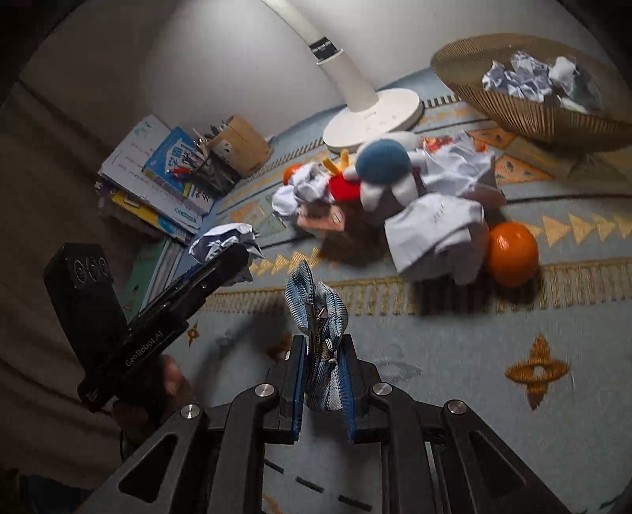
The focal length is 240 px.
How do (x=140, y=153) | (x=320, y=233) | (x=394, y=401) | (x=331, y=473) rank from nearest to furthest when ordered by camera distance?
(x=394, y=401) < (x=331, y=473) < (x=320, y=233) < (x=140, y=153)

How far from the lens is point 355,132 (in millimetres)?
273

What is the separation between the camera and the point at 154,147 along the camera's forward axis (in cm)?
42.6

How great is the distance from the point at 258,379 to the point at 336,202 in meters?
0.17

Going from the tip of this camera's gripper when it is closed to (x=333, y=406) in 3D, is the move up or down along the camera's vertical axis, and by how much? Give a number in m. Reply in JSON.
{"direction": "down", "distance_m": 0.022}

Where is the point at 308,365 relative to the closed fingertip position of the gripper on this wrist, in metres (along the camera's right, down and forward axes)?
(-0.006, 0.003, -0.022)

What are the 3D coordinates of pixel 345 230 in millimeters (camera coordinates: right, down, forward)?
(20, -36, 175)

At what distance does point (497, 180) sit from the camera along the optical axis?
0.15m

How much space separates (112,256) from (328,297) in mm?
729

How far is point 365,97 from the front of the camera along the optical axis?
275mm

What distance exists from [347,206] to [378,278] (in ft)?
0.19

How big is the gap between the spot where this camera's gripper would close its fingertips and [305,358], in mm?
27

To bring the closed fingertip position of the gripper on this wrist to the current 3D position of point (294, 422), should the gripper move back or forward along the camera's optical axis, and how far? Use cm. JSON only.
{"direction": "back", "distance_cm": 6.1}

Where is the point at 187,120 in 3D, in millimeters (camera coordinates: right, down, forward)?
(-318, -386, 432)

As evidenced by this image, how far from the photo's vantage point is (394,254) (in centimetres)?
13.3

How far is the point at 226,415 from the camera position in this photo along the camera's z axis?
0.220ft

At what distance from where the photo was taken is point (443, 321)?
0.14 metres

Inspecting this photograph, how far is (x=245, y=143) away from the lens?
0.41 metres

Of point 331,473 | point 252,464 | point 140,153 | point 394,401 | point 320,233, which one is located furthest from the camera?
point 140,153

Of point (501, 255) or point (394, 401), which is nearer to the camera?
point (394, 401)

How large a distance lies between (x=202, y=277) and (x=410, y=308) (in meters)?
0.14

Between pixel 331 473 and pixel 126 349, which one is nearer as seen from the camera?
pixel 126 349

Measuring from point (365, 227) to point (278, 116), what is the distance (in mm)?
386

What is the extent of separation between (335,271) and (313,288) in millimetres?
90

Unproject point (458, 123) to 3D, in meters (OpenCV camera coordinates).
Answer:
(0.156, -0.175, 0.198)

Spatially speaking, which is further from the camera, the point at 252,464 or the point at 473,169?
the point at 473,169

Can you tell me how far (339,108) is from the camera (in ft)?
1.20
